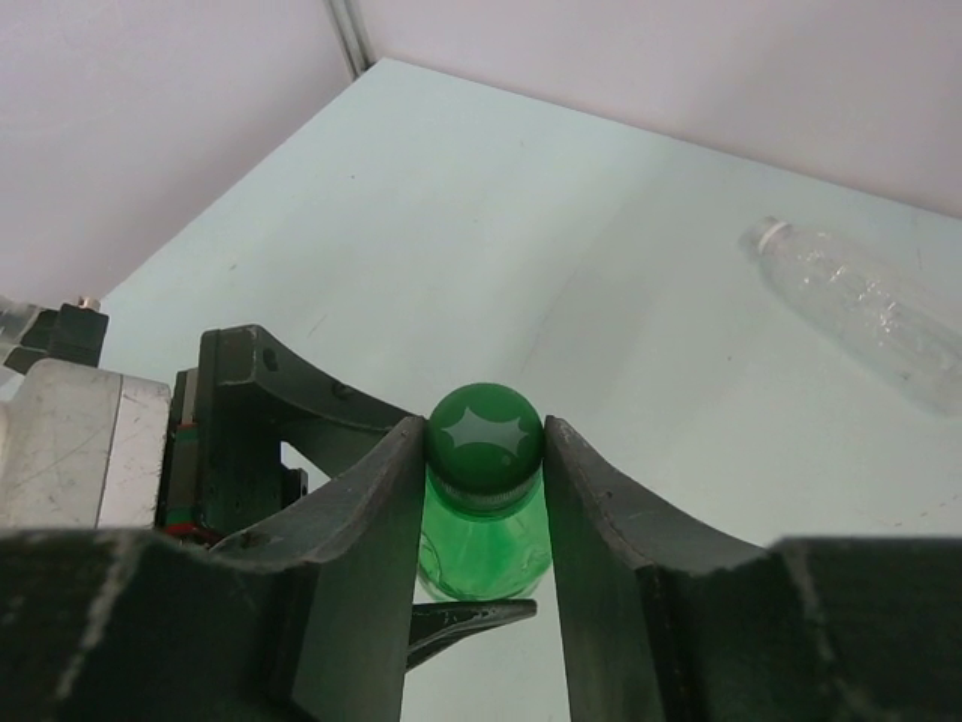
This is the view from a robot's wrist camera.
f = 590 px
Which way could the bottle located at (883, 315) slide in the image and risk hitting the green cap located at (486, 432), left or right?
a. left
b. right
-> a. left
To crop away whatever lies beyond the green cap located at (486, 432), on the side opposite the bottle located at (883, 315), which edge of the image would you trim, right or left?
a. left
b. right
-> a. left
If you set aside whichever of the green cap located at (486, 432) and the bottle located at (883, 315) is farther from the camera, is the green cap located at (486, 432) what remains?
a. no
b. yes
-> b. yes
